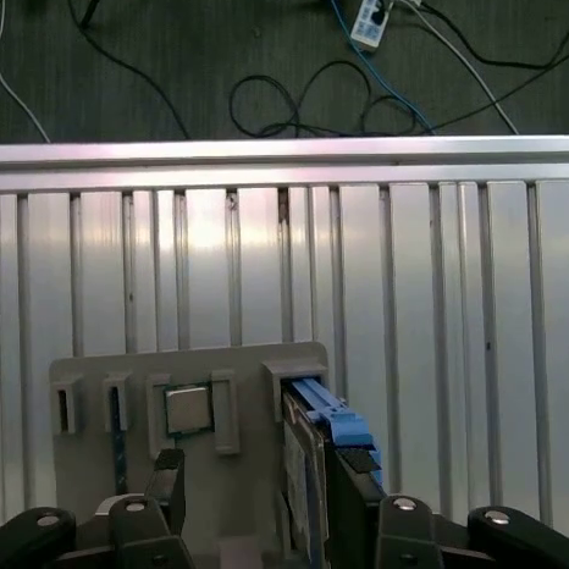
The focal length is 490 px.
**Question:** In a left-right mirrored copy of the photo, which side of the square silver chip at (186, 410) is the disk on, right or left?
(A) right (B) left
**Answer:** B

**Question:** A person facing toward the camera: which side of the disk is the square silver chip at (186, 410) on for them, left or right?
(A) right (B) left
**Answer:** A

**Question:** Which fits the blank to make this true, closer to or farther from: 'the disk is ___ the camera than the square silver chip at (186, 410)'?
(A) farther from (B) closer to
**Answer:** B

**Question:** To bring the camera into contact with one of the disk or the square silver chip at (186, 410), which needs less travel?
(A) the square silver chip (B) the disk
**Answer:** B

